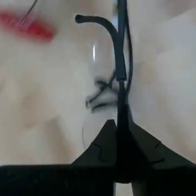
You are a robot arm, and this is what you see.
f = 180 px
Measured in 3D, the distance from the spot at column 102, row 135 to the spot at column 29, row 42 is 7in.
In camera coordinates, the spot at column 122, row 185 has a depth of 6in.
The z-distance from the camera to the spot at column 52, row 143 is 7in.
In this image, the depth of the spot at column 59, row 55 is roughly 8in.
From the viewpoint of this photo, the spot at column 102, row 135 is 3in away.
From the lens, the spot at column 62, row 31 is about 8in away.
